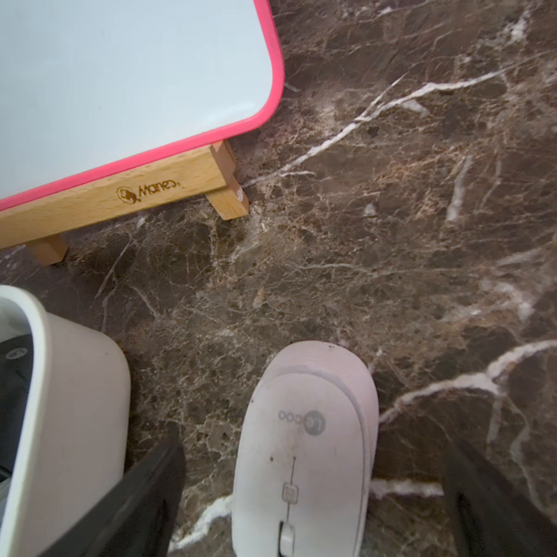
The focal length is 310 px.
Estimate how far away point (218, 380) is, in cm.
18.0
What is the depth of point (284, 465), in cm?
12.8
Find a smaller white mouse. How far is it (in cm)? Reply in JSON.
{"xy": [307, 447], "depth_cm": 12.7}
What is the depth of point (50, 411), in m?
0.129
